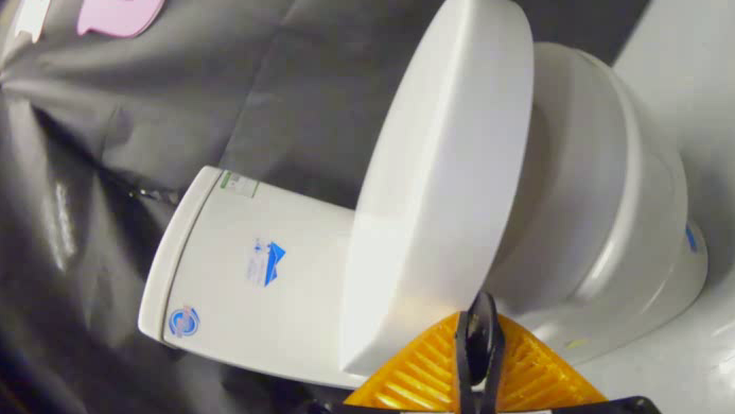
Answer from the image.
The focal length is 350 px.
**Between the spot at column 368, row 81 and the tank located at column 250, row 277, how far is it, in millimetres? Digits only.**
460

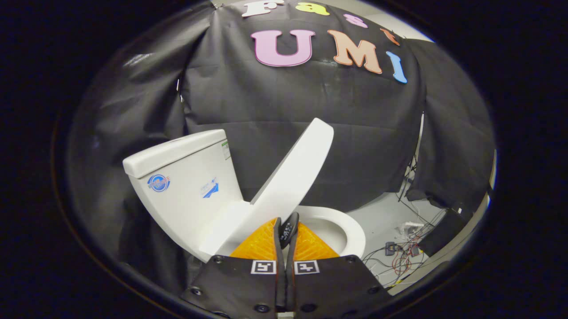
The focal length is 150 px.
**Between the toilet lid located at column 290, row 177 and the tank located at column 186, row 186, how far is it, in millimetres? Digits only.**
293

